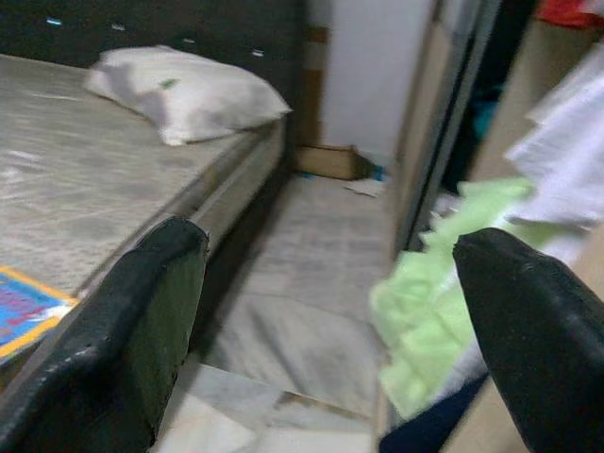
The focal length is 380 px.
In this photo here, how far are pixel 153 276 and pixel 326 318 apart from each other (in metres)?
1.065

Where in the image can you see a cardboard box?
(330,160)

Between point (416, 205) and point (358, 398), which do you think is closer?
point (358, 398)

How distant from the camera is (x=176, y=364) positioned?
8.3cm

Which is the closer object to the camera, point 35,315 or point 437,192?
point 35,315

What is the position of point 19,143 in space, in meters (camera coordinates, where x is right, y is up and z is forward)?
(-0.689, 0.191, 0.955)

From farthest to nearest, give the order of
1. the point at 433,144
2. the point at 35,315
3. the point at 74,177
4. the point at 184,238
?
the point at 433,144, the point at 74,177, the point at 35,315, the point at 184,238

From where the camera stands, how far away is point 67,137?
100.8 cm

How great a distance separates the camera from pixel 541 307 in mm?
68

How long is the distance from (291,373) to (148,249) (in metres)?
0.941

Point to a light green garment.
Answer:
[434, 326]

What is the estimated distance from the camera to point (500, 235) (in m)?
0.091

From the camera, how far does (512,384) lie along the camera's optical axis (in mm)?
78

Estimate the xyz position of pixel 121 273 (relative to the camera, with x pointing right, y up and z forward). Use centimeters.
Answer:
(-3.2, -0.9, 6.8)

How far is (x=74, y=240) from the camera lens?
2.180 ft

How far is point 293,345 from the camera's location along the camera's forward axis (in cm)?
101.0

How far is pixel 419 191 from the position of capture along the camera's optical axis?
41.74 inches

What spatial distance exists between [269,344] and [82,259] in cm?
53.4

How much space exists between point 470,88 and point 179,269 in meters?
0.976
